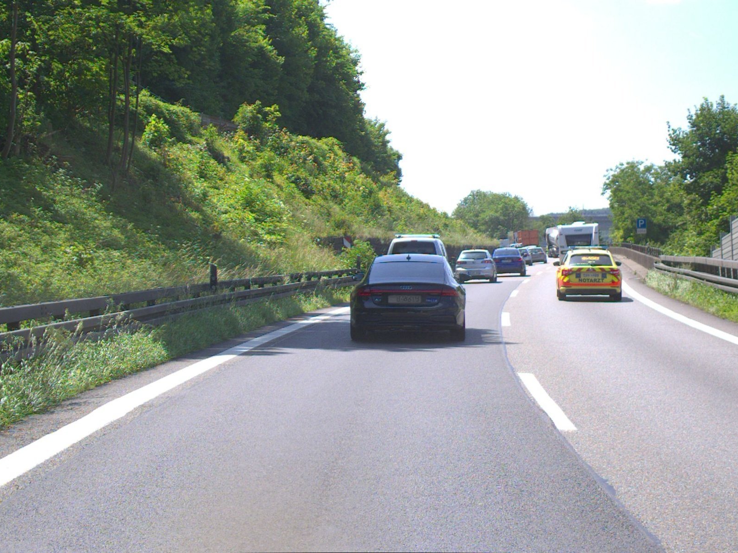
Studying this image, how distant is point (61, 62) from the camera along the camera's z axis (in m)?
47.0

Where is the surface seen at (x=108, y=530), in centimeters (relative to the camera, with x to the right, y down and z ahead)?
(-139, 135, 843)

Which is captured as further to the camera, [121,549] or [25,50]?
[25,50]

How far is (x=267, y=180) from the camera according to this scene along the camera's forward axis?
59.1m

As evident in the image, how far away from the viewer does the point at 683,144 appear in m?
77.0

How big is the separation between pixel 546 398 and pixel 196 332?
7978mm

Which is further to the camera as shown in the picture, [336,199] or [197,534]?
[336,199]

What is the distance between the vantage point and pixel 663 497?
32.6ft

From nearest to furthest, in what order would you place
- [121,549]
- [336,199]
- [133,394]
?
[121,549] → [133,394] → [336,199]

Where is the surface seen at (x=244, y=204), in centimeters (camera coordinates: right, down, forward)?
(-403, -232, 5123)

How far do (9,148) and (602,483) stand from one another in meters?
35.0

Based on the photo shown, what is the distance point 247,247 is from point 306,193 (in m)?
13.6

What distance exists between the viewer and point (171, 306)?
25257 mm

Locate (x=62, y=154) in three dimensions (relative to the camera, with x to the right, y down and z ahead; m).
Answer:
(-8.70, -3.44, 44.78)

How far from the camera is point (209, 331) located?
24.0m

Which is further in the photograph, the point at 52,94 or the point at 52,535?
the point at 52,94

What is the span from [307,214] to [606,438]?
44240 mm

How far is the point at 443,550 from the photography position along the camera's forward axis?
811cm

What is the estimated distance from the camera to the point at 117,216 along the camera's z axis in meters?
42.8

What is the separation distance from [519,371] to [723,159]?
194 ft

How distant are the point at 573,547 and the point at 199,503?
2.45 m

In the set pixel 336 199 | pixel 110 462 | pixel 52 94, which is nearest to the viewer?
pixel 110 462

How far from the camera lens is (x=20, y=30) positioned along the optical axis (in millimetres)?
47257
